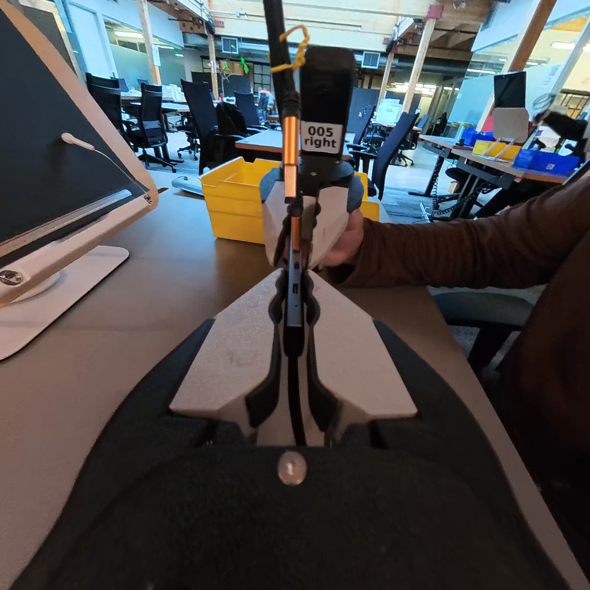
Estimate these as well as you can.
Q1. what depth is the spot at column 45, row 289 at
a: 24 in
b: 12 in
c: 6 in
d: 49 in
A1. b

Q2. At what distance from the camera does the spot at column 496, row 112 appear?
a: 77 in
b: 12 in
c: 23 in
d: 42 in
A2. a

Q3. Depth reading at the spot at column 520, row 85?
a: 141 in
b: 68 in
c: 620 in
d: 296 in
A3. b

Q4. Could you estimate how far the spot at column 580, row 558 is from the camera?
a: 2 in
b: 10 in
c: 1 in
d: 5 in
A4. b

